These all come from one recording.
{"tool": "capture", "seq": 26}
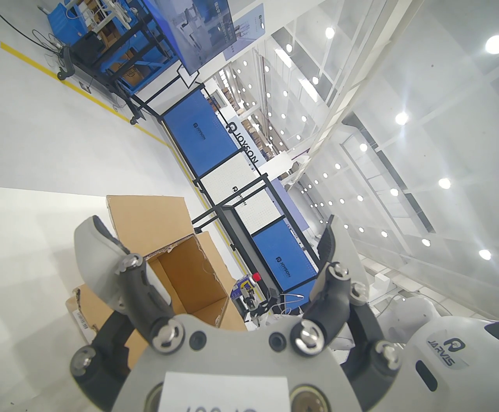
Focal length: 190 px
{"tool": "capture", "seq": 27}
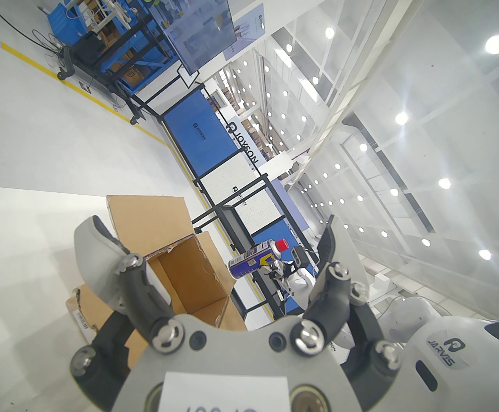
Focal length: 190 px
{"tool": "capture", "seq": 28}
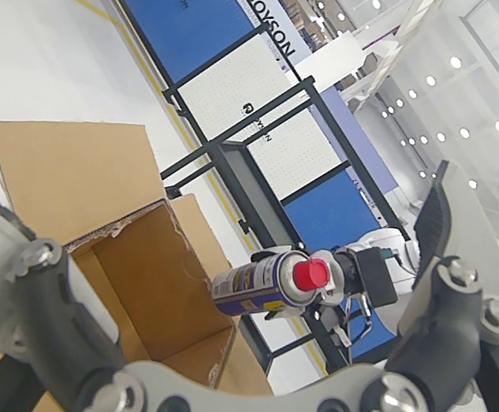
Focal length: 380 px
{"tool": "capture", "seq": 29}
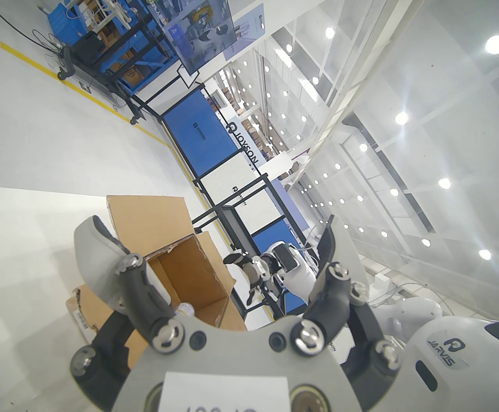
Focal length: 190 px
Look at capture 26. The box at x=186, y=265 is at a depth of 0.59m.
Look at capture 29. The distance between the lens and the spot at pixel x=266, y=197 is 3.21m.
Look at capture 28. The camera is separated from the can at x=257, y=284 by 0.47m.
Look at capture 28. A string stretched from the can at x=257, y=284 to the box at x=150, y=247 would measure 0.22m.
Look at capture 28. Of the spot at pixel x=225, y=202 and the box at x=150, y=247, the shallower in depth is the box at x=150, y=247.
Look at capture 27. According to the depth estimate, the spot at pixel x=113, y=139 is 1.87m from the camera.
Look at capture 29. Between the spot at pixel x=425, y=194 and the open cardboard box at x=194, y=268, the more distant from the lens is the spot at pixel x=425, y=194.
